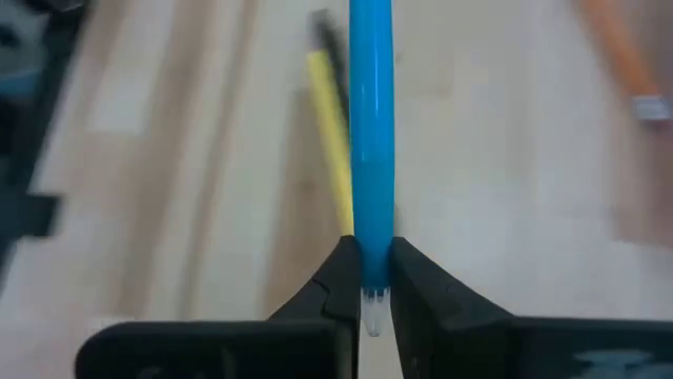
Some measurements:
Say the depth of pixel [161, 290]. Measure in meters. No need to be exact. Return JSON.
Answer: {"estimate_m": 0.18}
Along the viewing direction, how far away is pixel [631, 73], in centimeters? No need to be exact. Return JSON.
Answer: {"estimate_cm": 20}
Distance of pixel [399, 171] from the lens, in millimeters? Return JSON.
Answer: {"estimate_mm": 188}
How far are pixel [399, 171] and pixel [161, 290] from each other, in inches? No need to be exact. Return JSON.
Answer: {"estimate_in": 6}
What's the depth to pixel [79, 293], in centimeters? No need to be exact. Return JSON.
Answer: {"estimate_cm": 18}
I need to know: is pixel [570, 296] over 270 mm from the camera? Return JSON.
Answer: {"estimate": false}
